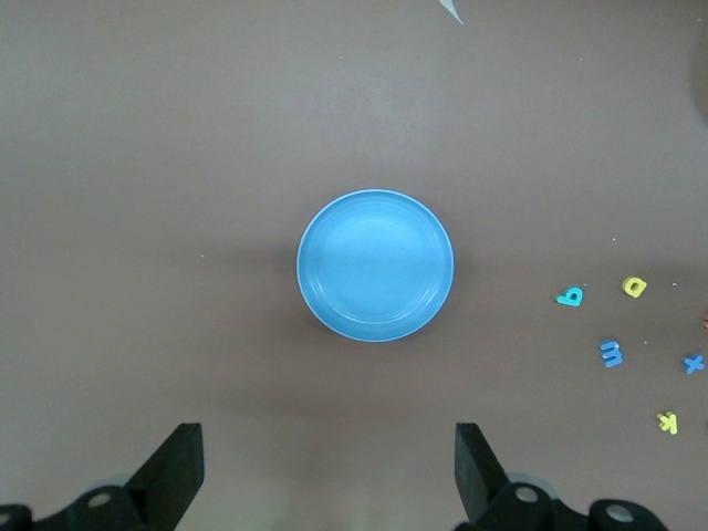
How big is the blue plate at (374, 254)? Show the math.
True size ≈ 19.6 cm
Opposite edges: (297, 265), (453, 265)
Size in pixels = 453 - 297 = 156 px
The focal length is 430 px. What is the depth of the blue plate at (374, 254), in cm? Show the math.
Distance = focal length · true size / size in pixels = 430 · 19.6 / 156 = 54.0 cm
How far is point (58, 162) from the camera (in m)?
0.530
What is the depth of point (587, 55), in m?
0.506
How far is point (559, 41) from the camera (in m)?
0.502
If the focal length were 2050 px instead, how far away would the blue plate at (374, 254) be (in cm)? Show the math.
Distance = focal length · true size / size in pixels = 2050 · 19.6 / 156 = 257.6 cm
